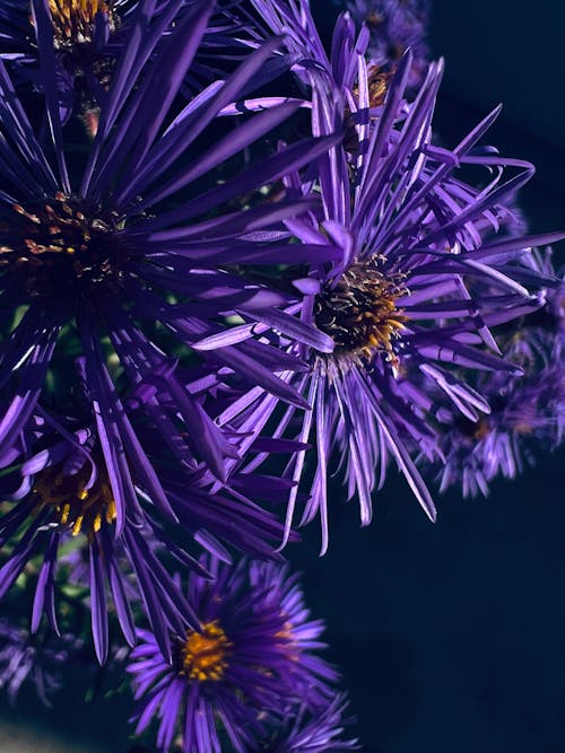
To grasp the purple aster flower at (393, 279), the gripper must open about four centimetres.
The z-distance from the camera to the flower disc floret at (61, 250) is nine centimetres.
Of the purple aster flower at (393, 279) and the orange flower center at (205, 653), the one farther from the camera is the orange flower center.
